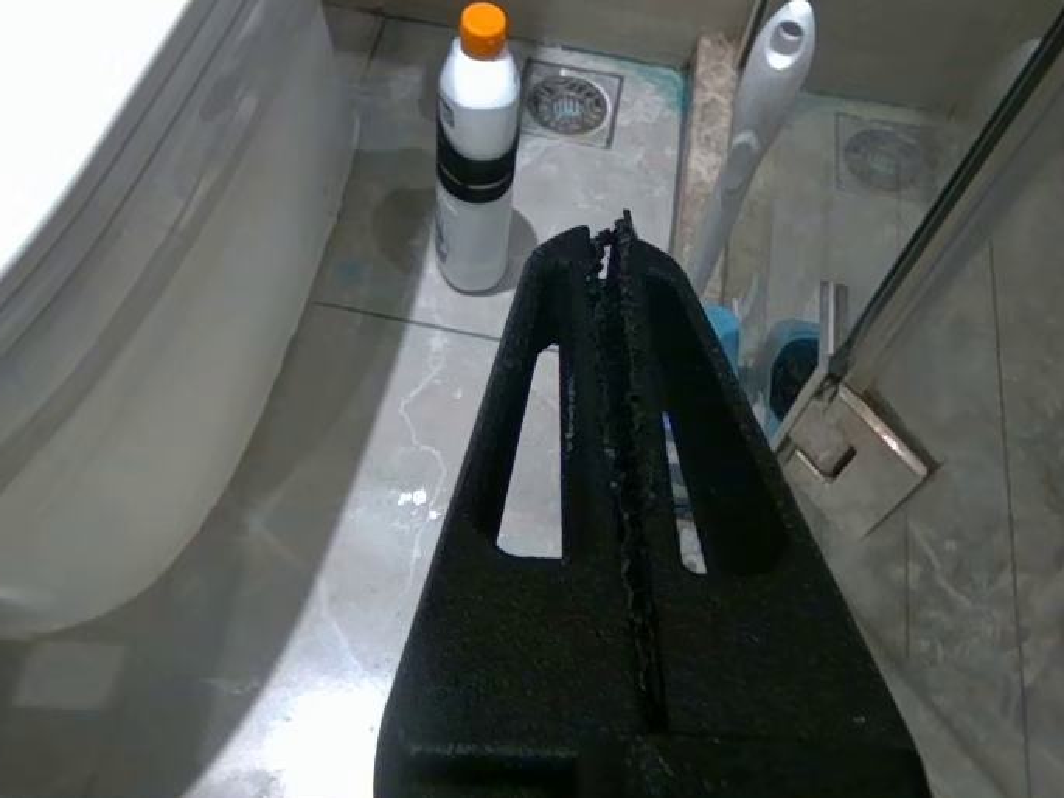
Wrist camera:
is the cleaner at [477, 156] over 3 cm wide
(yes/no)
yes
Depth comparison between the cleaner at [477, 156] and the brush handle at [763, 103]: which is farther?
the cleaner
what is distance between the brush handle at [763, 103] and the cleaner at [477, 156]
approximately 29.2 cm
